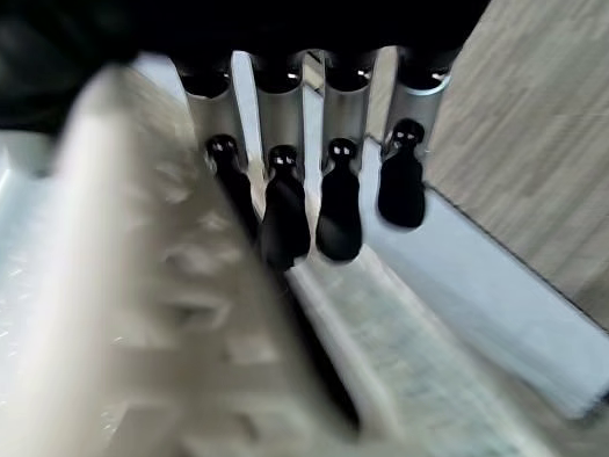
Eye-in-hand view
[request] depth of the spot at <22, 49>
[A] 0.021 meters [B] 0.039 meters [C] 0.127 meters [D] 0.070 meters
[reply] [D] 0.070 meters
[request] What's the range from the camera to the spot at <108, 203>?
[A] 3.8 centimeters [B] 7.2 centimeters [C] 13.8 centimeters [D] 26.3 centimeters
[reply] [C] 13.8 centimeters
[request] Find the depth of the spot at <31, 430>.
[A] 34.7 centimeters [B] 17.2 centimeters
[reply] [B] 17.2 centimeters
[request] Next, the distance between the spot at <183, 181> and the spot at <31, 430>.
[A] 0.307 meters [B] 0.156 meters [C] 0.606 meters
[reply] [B] 0.156 meters
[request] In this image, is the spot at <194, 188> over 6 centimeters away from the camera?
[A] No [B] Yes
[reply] [B] Yes
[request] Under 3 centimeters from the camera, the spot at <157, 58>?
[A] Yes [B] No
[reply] [B] No
